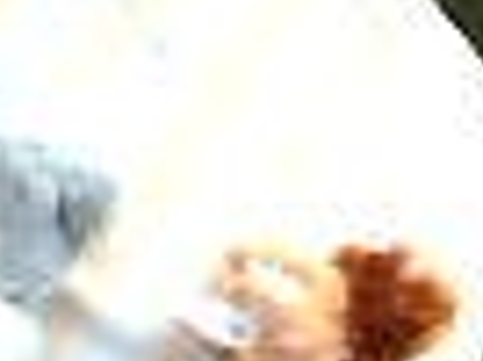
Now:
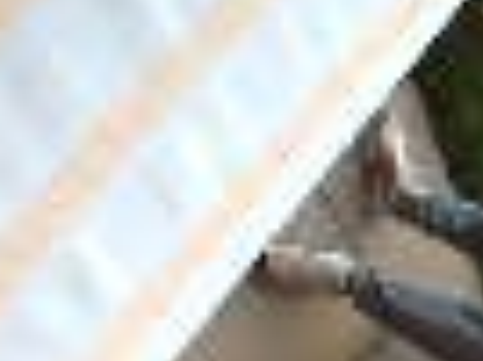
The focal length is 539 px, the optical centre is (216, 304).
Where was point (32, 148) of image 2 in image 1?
out of view
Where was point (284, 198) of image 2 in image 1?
out of view
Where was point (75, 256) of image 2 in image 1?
out of view
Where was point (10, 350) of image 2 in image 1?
out of view
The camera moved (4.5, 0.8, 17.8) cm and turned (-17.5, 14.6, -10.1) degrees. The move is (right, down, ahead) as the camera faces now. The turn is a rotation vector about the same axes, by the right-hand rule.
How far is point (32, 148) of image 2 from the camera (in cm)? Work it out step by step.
In image 1: out of view, so can't triangulate
Estimated depth ~ 17.5 cm
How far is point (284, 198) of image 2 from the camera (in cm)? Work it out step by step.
In image 1: out of view, so can't triangulate
Estimated depth ~ 25.2 cm
